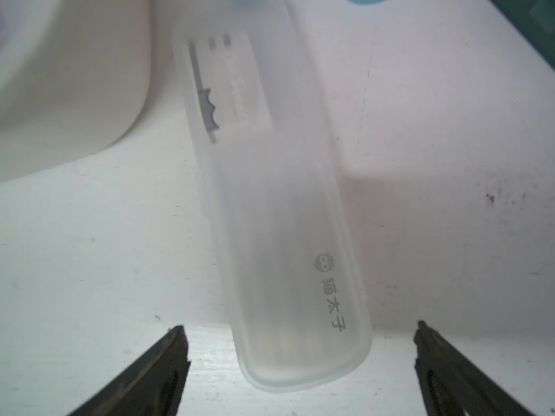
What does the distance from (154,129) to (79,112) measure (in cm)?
4.1

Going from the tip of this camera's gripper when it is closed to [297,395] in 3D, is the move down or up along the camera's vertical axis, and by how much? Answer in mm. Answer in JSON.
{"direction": "down", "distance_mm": 51}

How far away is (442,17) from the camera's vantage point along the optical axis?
0.146 m

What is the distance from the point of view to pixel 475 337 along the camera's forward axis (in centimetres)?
12.8

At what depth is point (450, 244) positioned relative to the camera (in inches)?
5.26

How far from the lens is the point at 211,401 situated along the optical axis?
0.140m

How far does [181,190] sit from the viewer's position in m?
0.151

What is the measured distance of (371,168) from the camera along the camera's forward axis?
14.2cm

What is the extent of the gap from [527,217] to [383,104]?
4.29 inches

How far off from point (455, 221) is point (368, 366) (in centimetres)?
9.7

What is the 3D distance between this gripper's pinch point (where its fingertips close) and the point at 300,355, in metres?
0.052

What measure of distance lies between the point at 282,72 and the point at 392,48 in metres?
0.074

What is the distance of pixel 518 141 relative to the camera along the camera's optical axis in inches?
5.29

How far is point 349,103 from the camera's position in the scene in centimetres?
14.7

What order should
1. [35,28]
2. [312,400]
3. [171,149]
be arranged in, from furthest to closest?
[171,149] → [312,400] → [35,28]

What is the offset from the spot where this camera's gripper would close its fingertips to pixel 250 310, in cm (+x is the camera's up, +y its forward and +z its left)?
(-0.7, 4.7, 2.4)

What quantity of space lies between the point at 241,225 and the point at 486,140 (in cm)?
16.2

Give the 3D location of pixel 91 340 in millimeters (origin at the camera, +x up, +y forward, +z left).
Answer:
(-73, 148, 110)

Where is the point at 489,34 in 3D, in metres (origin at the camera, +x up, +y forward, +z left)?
(0.107, 0.142, -0.140)

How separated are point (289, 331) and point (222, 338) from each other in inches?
1.58

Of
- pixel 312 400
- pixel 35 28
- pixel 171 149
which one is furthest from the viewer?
pixel 171 149

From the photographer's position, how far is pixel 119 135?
15.4cm

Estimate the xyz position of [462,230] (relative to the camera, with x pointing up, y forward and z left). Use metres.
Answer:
(-0.012, 0.133, -0.113)

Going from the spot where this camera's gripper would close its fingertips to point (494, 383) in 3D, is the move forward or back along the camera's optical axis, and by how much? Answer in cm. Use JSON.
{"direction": "back", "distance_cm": 3.8}

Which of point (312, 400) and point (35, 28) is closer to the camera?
point (35, 28)

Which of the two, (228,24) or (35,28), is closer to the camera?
(35,28)

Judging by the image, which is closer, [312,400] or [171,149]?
[312,400]
